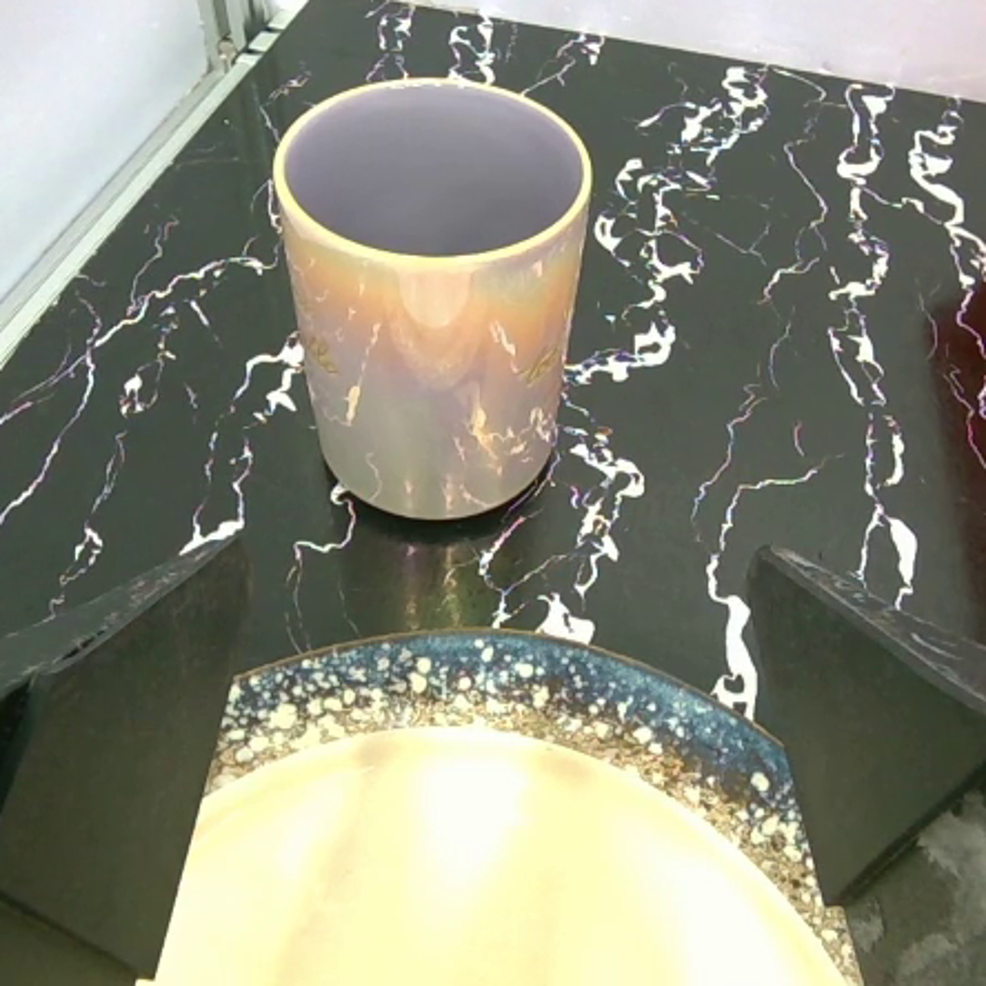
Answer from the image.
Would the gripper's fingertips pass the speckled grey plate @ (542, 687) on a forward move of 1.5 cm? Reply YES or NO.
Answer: NO.
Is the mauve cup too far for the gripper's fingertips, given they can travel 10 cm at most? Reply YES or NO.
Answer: YES.
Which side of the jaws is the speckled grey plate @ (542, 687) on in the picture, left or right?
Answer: Right.
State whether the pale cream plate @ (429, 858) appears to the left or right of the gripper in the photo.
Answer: Left.
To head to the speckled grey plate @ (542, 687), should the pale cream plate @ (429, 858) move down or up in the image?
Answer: Up.
